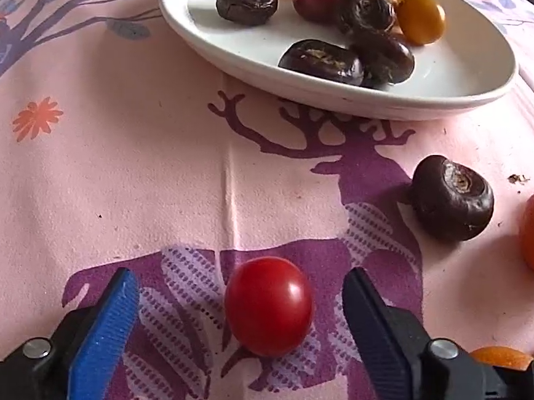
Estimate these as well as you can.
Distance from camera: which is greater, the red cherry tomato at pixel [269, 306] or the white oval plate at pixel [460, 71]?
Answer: The white oval plate is the more distant one.
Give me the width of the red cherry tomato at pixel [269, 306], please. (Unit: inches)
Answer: roughly 1.1 in
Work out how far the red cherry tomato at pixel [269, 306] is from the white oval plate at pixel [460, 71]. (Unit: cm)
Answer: About 22.5 cm.
